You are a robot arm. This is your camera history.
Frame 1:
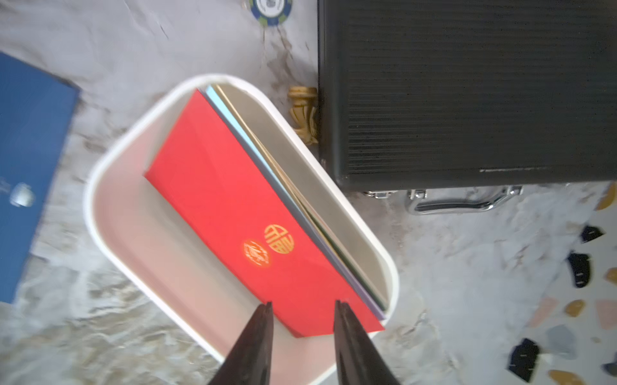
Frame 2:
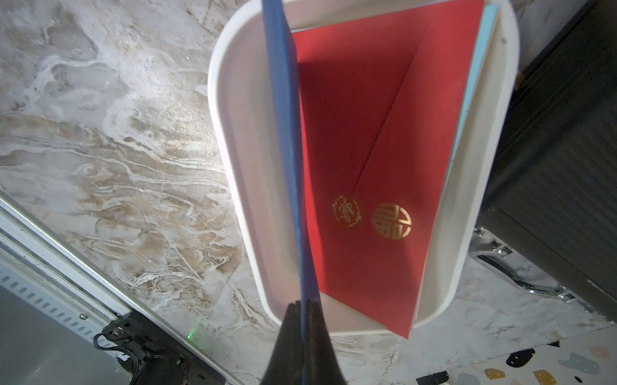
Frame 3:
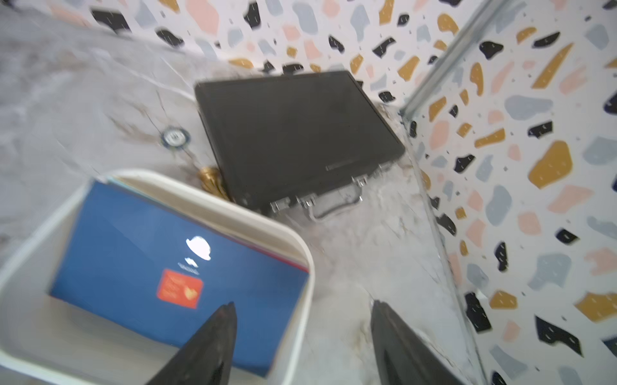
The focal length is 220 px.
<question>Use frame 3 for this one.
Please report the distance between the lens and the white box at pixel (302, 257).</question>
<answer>around 0.243 m</answer>
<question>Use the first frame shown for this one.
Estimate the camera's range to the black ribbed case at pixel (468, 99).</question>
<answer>around 0.170 m</answer>
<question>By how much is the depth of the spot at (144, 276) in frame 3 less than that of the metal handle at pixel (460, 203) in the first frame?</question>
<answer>0.048 m</answer>
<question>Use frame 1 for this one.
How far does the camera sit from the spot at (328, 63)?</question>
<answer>around 0.165 m</answer>
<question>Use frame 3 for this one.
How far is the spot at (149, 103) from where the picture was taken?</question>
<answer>around 0.352 m</answer>
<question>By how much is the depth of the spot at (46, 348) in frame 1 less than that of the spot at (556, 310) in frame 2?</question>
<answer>0.048 m</answer>
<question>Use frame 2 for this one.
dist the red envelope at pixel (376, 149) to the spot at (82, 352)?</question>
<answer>around 0.527 m</answer>
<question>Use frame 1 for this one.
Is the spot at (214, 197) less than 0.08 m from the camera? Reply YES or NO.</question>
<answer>NO</answer>
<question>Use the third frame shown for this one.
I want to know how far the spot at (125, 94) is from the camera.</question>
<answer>around 0.347 m</answer>
